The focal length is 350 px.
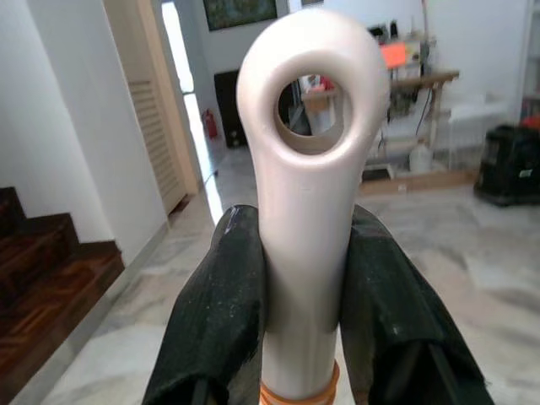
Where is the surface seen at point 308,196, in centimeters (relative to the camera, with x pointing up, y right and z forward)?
(0.1, 0.6, 6.5)

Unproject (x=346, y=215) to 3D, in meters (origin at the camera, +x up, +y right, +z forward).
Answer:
(-0.003, 0.015, 0.071)

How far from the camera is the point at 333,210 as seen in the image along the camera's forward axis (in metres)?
0.068

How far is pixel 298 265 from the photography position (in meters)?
0.072

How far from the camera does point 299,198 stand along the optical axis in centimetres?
6.6

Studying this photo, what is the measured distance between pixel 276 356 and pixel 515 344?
3.682 feet

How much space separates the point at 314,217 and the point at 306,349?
0.038m

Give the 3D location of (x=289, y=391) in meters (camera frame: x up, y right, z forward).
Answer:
(-0.052, 0.004, 0.092)

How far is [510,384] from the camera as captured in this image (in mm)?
857

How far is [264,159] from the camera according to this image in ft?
0.216

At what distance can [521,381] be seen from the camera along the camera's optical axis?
859 millimetres

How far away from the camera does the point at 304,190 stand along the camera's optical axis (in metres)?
0.065

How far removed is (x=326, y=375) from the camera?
3.75 inches

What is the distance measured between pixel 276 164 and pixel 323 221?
0.048ft

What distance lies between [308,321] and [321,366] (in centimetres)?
2.0

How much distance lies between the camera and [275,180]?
2.61 inches
